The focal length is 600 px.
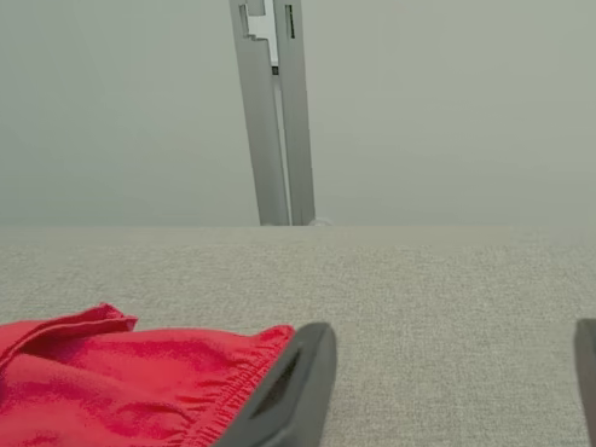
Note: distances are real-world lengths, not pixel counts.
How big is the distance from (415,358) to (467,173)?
0.495 m

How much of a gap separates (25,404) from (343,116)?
58.1 cm

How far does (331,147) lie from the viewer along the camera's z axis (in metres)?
0.781

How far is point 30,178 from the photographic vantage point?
0.846 meters

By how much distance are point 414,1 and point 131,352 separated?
55.8 centimetres

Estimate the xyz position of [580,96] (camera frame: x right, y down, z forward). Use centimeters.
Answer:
(34.3, -16.0, 69.4)

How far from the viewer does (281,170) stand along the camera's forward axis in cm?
80.2

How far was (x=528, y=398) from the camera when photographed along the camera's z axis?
0.908 ft

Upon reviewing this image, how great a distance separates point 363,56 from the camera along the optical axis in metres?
0.725

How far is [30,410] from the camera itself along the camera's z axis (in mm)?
231

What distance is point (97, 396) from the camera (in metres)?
0.224

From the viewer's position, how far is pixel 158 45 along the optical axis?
751mm

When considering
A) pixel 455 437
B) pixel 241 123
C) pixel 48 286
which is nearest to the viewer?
pixel 455 437

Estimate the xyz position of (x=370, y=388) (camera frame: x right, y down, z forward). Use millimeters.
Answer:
(36, 83, 294)

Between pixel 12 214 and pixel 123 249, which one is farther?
pixel 12 214

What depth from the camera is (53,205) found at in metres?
0.857

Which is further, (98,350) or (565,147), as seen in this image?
(565,147)

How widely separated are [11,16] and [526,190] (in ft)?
2.093

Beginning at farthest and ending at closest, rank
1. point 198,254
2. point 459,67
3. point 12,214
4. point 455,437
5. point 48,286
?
point 12,214
point 459,67
point 198,254
point 48,286
point 455,437

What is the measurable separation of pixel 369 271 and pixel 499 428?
168mm

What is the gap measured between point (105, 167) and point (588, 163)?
615 millimetres

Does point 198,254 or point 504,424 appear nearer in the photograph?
point 504,424

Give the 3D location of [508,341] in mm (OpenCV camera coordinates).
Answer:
(120, 67, 322)
